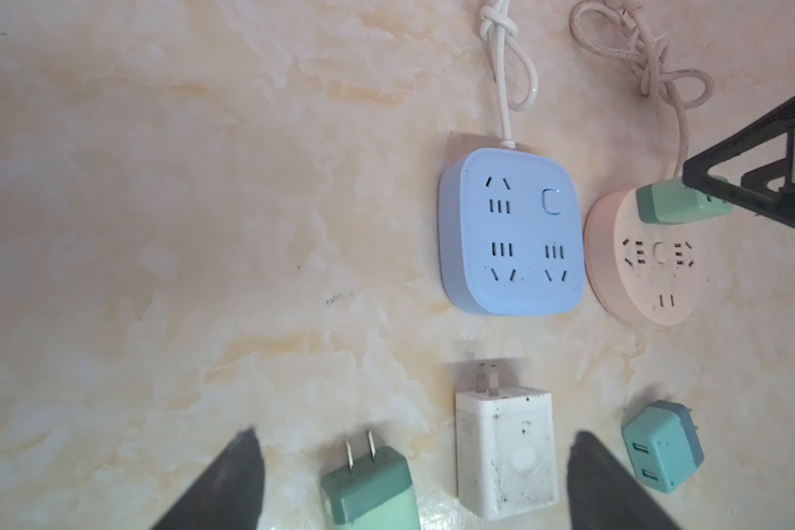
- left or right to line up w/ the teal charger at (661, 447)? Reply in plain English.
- To grasp the teal charger at (661, 447), the jaws have to slide right.
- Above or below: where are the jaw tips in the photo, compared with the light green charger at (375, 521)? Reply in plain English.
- The jaw tips appear above the light green charger at (375, 521) in the photo.
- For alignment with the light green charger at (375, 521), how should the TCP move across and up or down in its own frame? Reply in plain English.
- The sideways and vertical offset from the gripper's axis to the light green charger at (375, 521) is 1.6 cm left and 13.0 cm down.
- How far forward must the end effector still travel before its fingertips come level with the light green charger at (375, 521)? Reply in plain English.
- The forward distance from the fingertips along the gripper's pointing direction to the light green charger at (375, 521) is 6.2 cm.
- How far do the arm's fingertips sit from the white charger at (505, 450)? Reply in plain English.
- From the end effector fingertips to the white charger at (505, 450) it is 17.2 cm.
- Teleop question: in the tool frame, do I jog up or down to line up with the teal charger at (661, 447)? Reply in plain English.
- For pointing at the teal charger at (661, 447), the required vertical shift in the gripper's frame is down.
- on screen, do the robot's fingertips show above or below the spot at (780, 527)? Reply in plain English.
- The robot's fingertips appear above the spot at (780, 527) in the picture.
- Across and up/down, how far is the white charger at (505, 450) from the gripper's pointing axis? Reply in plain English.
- To line the gripper up with the white charger at (505, 450) in its own frame, it should move 5.4 cm right and 13.2 cm down.
